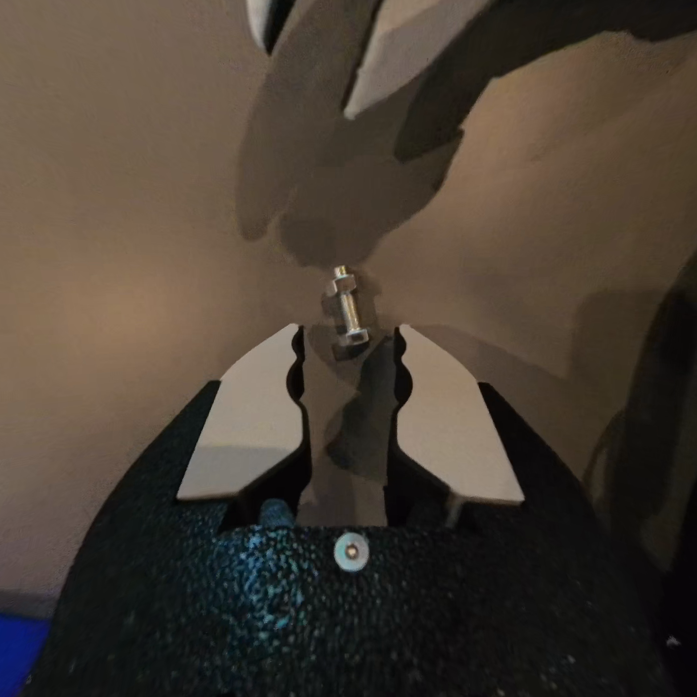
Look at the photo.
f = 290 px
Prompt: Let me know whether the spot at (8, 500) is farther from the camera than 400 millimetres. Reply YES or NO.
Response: NO.

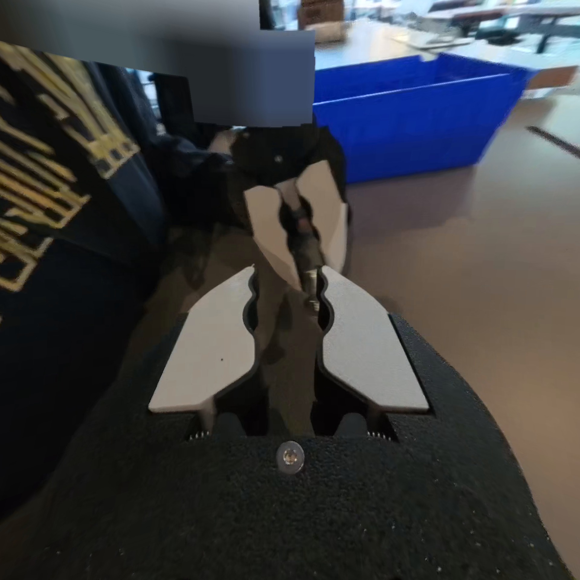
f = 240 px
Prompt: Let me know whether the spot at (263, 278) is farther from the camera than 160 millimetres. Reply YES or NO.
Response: YES.

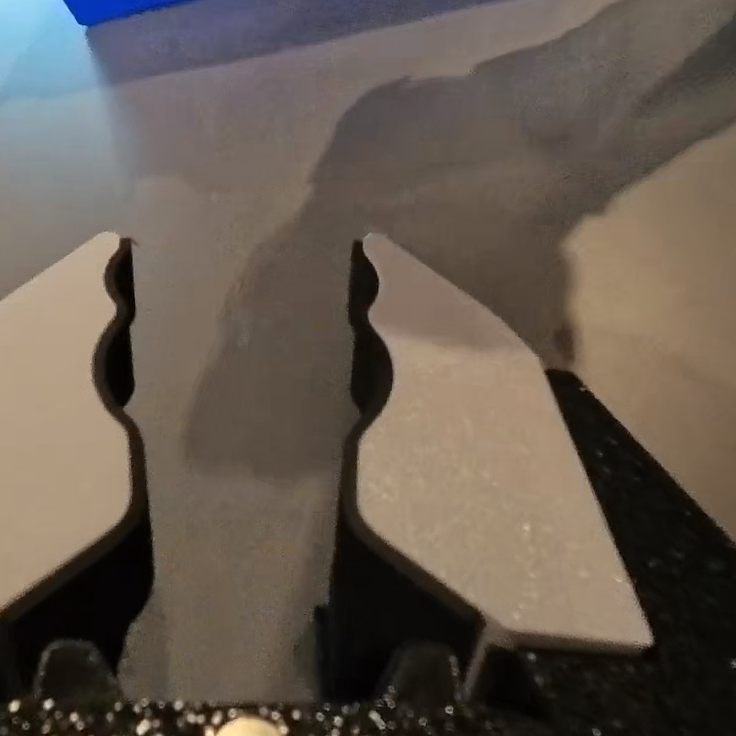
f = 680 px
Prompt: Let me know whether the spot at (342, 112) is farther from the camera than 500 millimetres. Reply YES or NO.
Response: NO.

